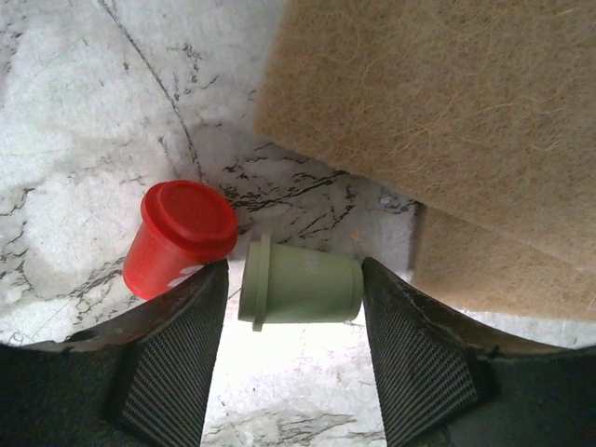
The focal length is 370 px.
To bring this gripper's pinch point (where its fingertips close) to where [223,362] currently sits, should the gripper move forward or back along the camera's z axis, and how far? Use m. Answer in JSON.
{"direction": "forward", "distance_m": 0.027}

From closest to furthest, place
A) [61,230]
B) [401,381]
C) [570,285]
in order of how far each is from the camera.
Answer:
[401,381] < [570,285] < [61,230]

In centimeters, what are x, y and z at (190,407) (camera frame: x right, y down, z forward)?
(-2.9, 4.9, 9.7)

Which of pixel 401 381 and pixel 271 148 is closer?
pixel 401 381

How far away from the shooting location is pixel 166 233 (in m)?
0.120

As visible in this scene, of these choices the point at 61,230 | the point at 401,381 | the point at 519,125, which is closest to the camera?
the point at 401,381

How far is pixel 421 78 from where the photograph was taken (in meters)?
0.115

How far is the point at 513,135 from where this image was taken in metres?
0.117

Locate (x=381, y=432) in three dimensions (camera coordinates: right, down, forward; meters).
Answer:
(0.040, 0.103, 0.180)

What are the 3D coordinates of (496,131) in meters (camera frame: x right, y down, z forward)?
(0.063, -0.030, 0.117)

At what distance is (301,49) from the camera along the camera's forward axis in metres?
0.118

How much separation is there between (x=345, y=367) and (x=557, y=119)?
5.09 inches

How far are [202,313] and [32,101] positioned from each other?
116mm

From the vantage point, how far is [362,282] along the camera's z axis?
137mm

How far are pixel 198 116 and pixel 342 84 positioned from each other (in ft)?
0.190

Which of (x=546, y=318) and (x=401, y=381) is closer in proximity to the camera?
(x=401, y=381)

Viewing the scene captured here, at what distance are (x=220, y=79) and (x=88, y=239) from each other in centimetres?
9.2

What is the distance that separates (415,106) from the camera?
11.7cm

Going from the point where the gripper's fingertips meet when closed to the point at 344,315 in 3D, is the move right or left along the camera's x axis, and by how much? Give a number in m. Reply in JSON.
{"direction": "right", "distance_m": 0.022}

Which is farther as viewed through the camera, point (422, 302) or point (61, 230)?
point (61, 230)

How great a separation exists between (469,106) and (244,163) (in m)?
0.083

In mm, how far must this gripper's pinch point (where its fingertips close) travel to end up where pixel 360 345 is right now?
52

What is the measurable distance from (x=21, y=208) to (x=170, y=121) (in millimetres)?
82

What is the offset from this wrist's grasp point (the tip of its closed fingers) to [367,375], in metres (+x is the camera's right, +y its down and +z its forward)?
(0.037, 0.052, 0.022)

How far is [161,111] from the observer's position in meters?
0.142

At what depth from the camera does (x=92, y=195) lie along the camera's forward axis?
0.511ft

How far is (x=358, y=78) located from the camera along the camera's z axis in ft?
0.385
